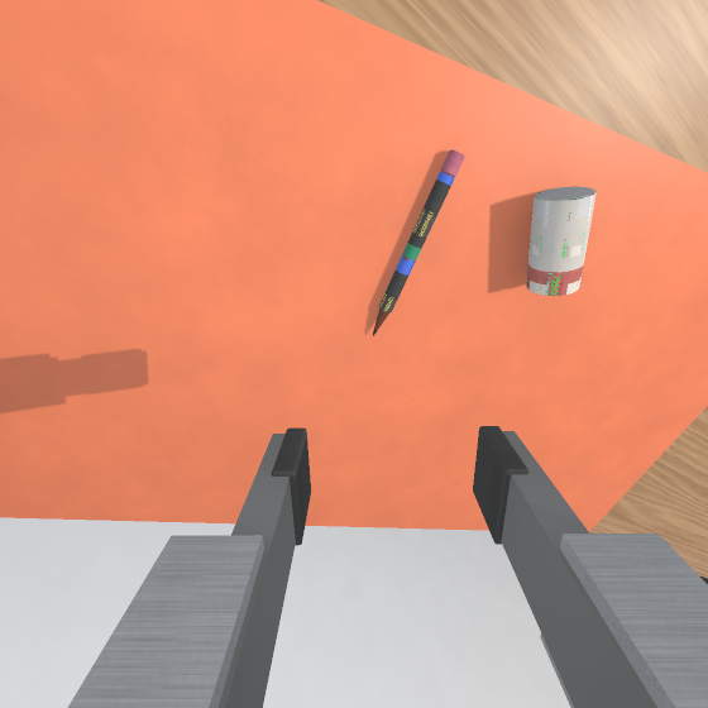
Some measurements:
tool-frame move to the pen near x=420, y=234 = right 0.026 metres, up 0.070 metres, forward 0.134 metres
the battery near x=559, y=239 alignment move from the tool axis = right 0.110 metres, up 0.067 metres
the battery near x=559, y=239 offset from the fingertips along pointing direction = 0.129 metres
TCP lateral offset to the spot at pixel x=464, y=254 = right 0.060 metres
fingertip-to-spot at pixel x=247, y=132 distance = 0.182 metres
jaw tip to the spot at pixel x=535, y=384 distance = 0.249 metres
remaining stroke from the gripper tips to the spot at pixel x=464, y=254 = 0.154 metres
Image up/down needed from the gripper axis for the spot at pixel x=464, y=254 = up
